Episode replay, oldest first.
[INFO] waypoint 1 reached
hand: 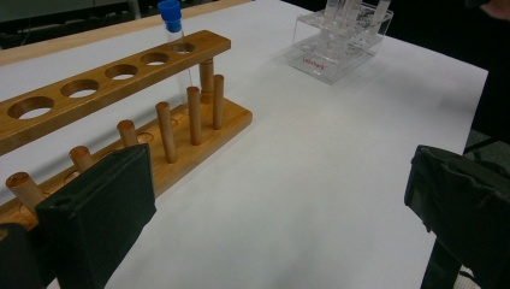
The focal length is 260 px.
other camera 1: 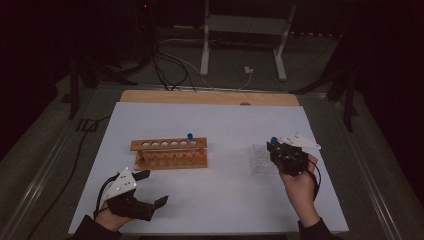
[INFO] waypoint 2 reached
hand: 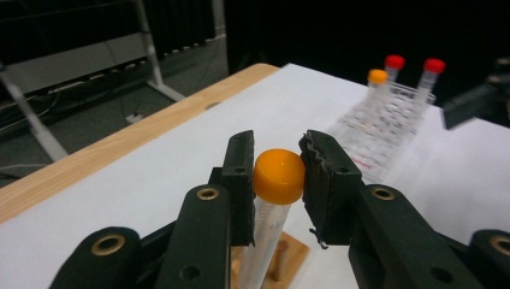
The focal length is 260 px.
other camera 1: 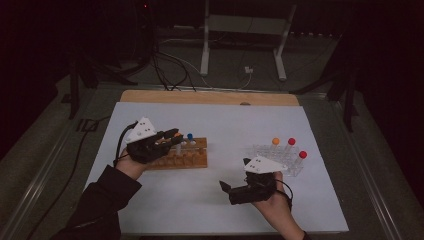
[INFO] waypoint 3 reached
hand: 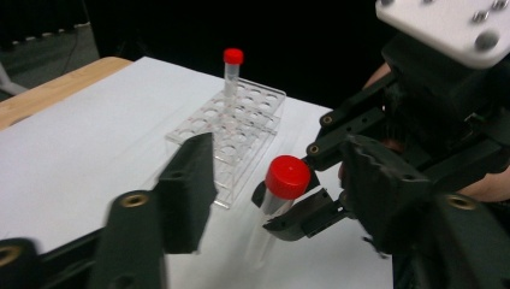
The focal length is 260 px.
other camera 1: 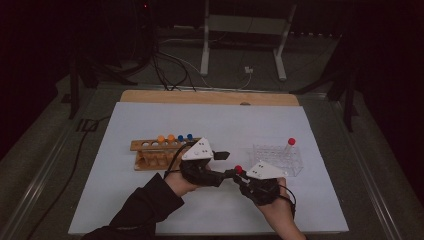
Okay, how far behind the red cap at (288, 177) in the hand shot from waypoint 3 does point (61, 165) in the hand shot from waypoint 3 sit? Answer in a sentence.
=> The offset in depth of point (61, 165) in the hand shot from waypoint 3 relative to the red cap at (288, 177) in the hand shot from waypoint 3 is 18.2 centimetres.
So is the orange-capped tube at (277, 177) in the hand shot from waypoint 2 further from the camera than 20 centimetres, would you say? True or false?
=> false
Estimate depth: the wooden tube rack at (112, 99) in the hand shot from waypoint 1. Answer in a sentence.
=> The wooden tube rack at (112, 99) in the hand shot from waypoint 1 appears at a camera distance of 17.6 centimetres.
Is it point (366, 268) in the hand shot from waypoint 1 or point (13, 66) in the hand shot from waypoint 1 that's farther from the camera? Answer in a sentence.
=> Of point (366, 268) in the hand shot from waypoint 1 and point (13, 66) in the hand shot from waypoint 1, the one farther from the camera is point (13, 66) in the hand shot from waypoint 1.
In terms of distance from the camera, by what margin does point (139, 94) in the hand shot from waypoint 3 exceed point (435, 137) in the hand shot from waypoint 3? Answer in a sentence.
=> The difference in camera distance, point (139, 94) in the hand shot from waypoint 3 minus point (435, 137) in the hand shot from waypoint 3, is 31.6 centimetres.
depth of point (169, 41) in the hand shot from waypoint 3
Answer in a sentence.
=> Point (169, 41) in the hand shot from waypoint 3 sits 122.1 centimetres from the camera.
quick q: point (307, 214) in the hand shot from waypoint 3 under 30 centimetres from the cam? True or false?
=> true
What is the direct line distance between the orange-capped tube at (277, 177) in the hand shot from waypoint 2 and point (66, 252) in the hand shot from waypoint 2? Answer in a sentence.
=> The estimated distance from point (66, 252) in the hand shot from waypoint 2 to the orange-capped tube at (277, 177) in the hand shot from waypoint 2 is 30.4 centimetres.
